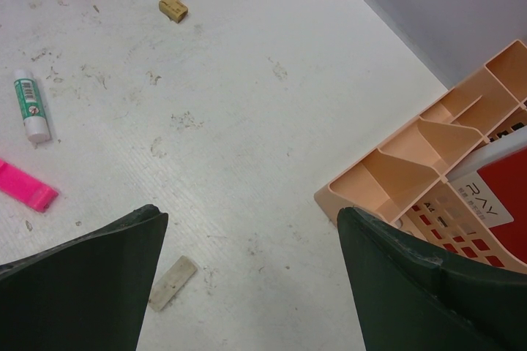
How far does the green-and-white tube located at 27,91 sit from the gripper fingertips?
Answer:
31.9 centimeters
